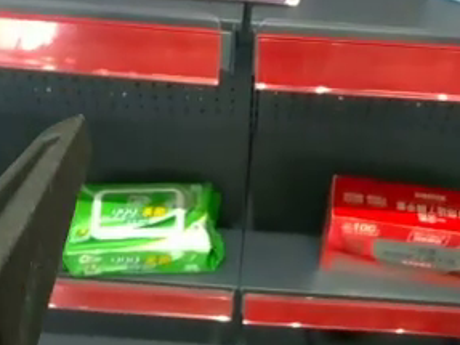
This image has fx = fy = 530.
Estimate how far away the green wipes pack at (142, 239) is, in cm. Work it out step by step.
True size ~ 10.6 cm
Endpoints: (141, 185), (143, 272)
Size in the image = sqrt((143 - 141)**2 + (272 - 185)**2) = 87 px
Depth = focal length * true size / size in the image = 530 * 10.6 / 87 = 64.6 cm
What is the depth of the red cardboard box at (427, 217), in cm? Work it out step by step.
True size ~ 9.8 cm
Endpoints: (424, 267), (430, 189)
Size in the image = sqrt((430 - 424)**2 + (267 - 189)**2) = 78 px
Depth = focal length * true size / size in the image = 530 * 9.8 / 78 = 66.6 cm
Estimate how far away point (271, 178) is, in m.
0.76
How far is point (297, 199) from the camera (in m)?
0.74
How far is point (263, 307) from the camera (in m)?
0.65
